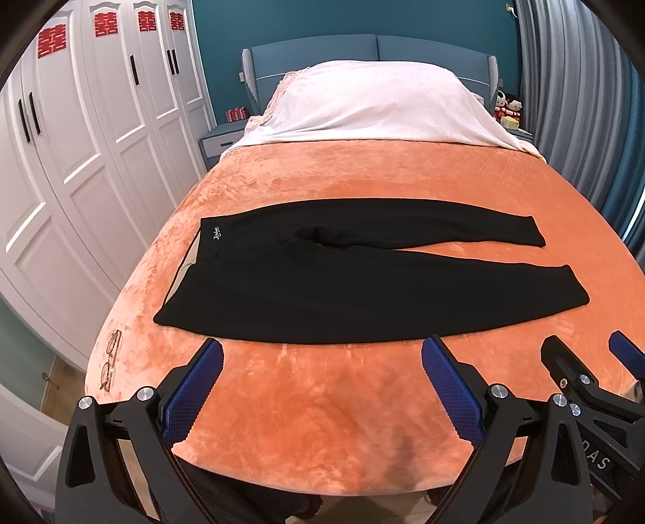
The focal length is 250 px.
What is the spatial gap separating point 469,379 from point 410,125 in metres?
1.16

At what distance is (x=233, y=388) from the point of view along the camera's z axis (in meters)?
0.32

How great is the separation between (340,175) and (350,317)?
52.1 cm

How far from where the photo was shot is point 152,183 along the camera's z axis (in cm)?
118.2

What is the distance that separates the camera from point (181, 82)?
1.22 meters

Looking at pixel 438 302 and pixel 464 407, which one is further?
pixel 438 302

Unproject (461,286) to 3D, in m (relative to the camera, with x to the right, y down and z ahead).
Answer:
(0.242, 0.028, 0.392)

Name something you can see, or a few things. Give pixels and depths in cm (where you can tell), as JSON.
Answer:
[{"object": "teal wall", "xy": [217, 60]}, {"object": "plush orange blanket", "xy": [363, 173], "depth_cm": 74.3}, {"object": "white cover", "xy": [374, 105], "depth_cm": 93.8}]

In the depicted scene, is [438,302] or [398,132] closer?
[438,302]

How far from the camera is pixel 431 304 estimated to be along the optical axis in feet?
1.24

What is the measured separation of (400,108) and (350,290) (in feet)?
3.18

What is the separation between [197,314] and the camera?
1.328 ft

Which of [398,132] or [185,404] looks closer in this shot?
[185,404]

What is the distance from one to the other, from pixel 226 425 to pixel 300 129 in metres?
1.19

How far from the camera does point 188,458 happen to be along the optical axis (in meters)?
0.24

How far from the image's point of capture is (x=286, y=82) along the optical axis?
1196 millimetres

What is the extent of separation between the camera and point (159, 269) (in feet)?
1.68

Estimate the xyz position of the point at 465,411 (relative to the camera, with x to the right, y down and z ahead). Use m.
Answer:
(0.050, 0.050, 0.067)
